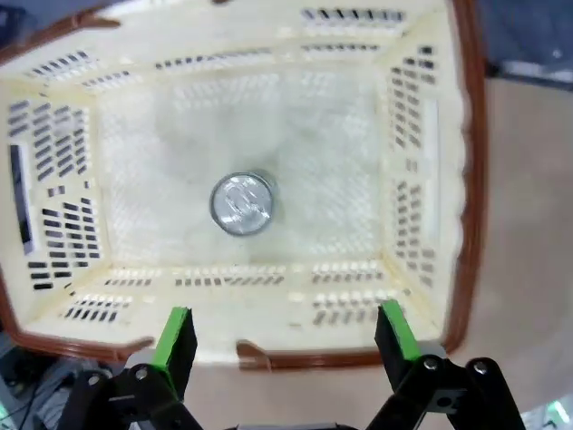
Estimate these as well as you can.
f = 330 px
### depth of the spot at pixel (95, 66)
Approx. 10.0in

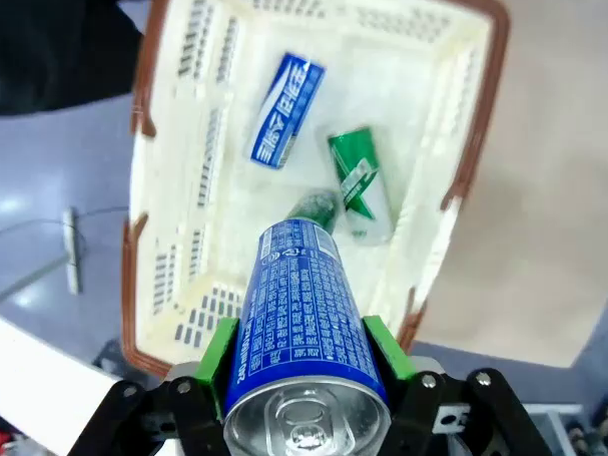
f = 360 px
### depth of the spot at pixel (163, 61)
Approx. 9.9in

